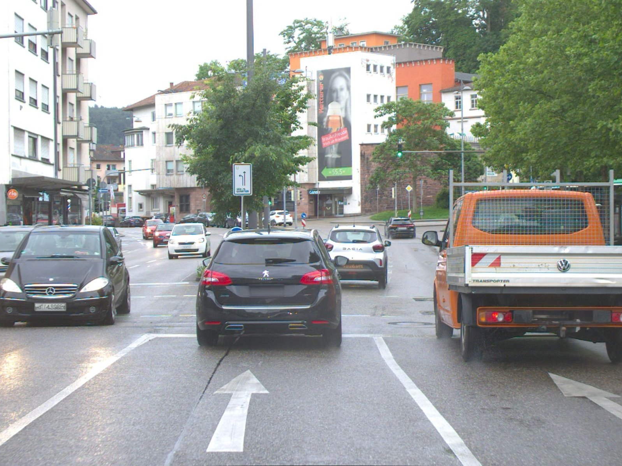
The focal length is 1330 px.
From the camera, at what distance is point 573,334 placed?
14447 mm

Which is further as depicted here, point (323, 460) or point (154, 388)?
point (154, 388)

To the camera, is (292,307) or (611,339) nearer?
(611,339)

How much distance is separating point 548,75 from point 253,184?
62.8 feet

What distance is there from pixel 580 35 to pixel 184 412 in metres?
36.1

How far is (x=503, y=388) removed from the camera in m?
12.4

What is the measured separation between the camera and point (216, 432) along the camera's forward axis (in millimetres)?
9486

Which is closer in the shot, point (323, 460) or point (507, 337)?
point (323, 460)

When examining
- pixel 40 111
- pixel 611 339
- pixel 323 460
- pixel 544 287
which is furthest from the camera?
pixel 40 111

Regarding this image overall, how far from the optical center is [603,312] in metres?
14.3

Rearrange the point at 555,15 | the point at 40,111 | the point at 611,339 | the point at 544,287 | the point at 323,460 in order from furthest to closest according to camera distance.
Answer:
the point at 40,111
the point at 555,15
the point at 611,339
the point at 544,287
the point at 323,460

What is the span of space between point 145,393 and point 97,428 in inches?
81.6

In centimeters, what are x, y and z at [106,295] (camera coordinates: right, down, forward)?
(-323, 98, 2100)

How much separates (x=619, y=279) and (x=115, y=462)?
6393mm

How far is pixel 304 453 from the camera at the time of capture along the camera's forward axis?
28.3 feet

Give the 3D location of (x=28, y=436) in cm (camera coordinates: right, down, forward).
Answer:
(-197, 141, 929)

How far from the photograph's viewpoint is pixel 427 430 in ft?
31.6

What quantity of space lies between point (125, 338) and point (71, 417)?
7494 mm

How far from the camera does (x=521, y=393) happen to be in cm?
1177

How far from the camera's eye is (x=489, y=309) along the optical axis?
13.6 meters

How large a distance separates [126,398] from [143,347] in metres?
5.03

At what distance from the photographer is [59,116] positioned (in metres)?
77.1

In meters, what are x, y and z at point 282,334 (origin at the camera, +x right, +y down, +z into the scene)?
(-0.33, 1.15, 15.22)
